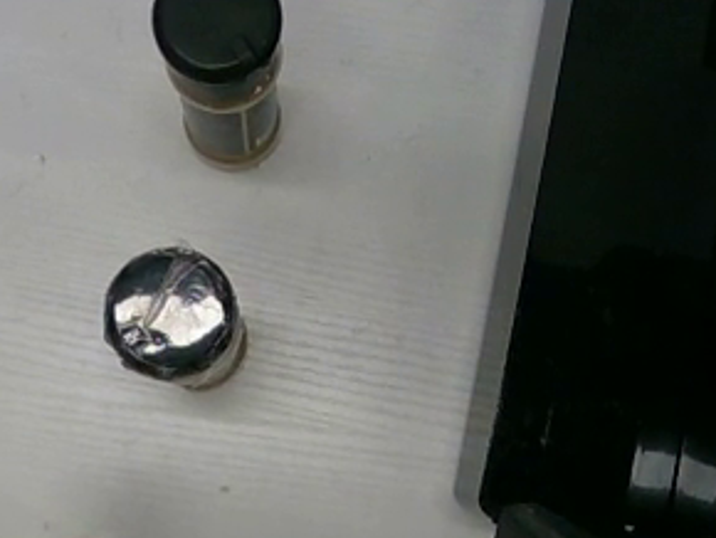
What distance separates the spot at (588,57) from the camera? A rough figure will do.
0.42 m.
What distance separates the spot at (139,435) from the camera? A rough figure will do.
0.39 m.
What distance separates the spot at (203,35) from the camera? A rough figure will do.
0.31 m.
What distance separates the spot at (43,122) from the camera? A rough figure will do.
0.41 m.
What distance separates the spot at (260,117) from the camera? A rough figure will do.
0.36 m.
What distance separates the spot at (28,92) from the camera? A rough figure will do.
0.41 m.
